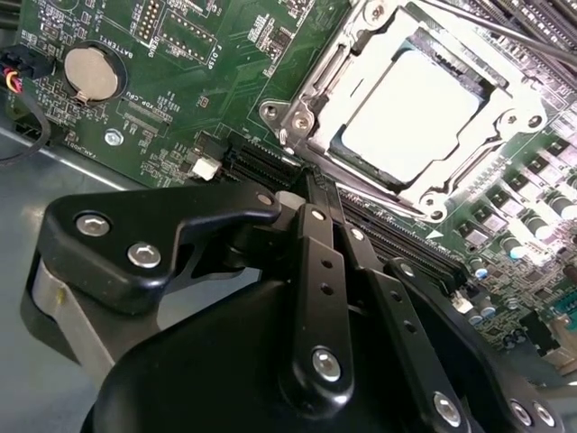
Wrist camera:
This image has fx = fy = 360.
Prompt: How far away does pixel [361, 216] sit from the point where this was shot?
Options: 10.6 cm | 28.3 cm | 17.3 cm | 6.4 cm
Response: 17.3 cm

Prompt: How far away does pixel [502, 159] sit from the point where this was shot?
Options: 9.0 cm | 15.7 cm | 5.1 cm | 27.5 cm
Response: 15.7 cm

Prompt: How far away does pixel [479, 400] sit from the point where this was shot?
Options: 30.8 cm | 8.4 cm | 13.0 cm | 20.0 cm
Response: 8.4 cm

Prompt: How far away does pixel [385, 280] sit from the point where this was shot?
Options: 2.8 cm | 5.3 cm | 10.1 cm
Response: 10.1 cm

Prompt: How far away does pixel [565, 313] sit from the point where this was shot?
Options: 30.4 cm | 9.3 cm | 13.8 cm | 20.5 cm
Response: 20.5 cm

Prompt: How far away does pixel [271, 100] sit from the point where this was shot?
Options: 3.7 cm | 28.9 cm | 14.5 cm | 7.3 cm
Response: 14.5 cm

